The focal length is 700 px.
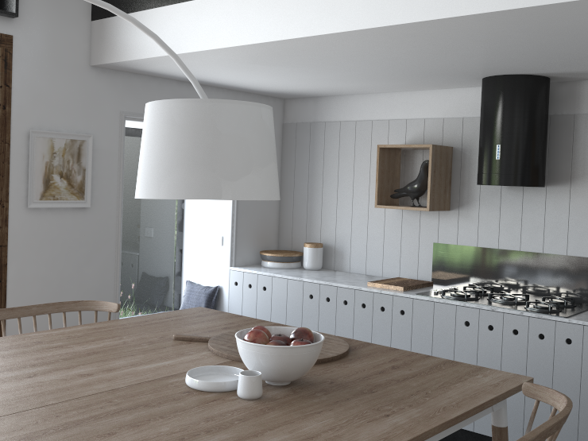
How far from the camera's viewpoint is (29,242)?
4.29m

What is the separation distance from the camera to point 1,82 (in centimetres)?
408

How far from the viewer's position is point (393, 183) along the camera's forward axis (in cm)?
517

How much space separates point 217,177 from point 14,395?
980 mm

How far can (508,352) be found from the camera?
4.12 meters

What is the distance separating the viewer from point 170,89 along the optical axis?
5031 millimetres

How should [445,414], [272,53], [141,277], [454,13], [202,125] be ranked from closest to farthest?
[202,125]
[445,414]
[454,13]
[272,53]
[141,277]

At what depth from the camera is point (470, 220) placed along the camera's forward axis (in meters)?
4.88

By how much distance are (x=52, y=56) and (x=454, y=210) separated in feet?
9.38

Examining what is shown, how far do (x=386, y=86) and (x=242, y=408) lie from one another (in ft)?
10.7

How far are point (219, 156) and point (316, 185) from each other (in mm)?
3782

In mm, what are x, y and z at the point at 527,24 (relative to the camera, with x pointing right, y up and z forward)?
(976, 824, 2922)

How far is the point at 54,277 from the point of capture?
4436mm

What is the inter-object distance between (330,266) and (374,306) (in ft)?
3.31

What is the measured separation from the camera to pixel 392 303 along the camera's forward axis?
4629 millimetres

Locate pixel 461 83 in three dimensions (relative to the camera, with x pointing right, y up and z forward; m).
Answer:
(1.12, 0.92, 4.67)

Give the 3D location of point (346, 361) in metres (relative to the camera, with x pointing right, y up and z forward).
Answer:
(0.21, -0.56, 2.81)

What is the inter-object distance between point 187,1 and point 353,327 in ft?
7.87

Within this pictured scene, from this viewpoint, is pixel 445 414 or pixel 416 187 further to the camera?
pixel 416 187

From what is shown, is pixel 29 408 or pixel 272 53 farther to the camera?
pixel 272 53

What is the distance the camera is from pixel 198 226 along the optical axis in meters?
5.86

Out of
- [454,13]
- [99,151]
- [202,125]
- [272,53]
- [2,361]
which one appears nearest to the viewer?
[202,125]

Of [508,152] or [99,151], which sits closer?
[508,152]
